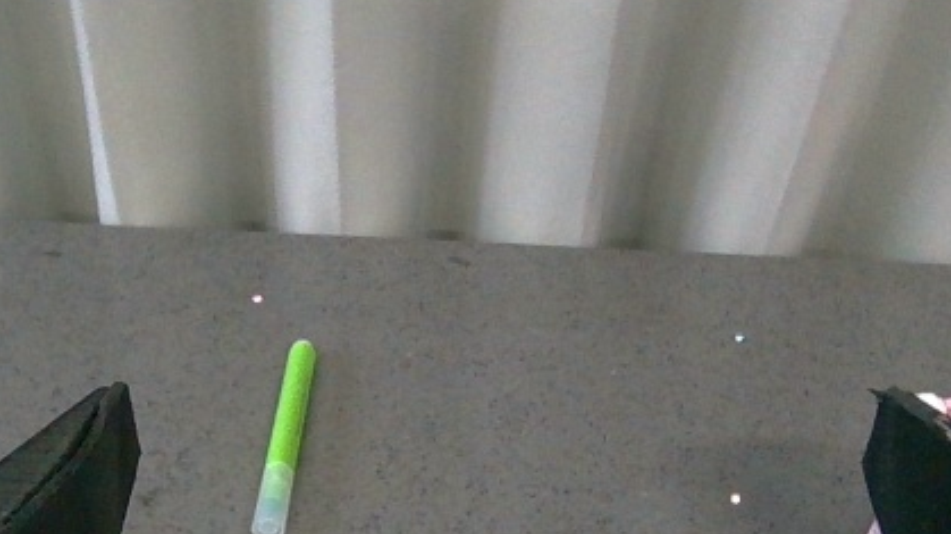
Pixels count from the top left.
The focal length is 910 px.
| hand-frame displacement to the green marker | 3.0 inches left / 10.1 inches down / 10.8 inches forward |
